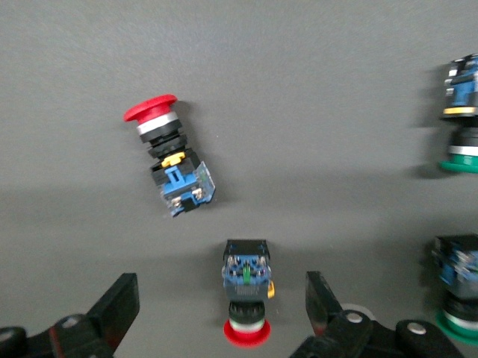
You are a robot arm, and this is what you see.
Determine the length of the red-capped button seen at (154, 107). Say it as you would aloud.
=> Four centimetres.
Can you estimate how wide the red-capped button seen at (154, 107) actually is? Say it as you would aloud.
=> One centimetre.
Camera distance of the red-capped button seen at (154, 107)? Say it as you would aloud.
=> Eighteen centimetres.
